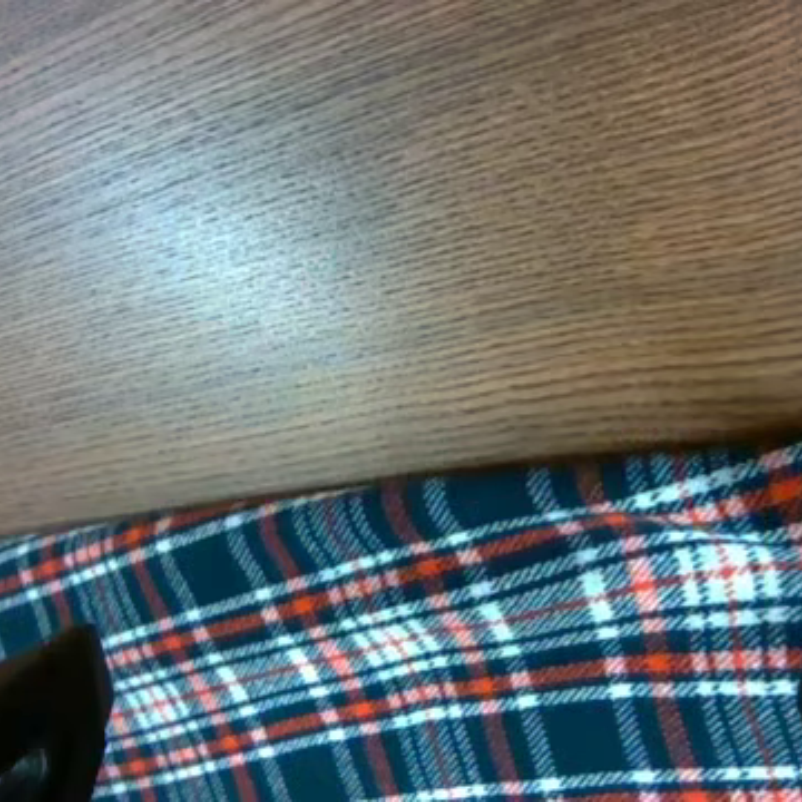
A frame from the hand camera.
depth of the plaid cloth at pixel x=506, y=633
184 mm

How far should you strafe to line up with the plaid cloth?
right by 9 mm

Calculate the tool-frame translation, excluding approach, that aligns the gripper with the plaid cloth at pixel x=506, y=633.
right by 9 mm; down by 60 mm

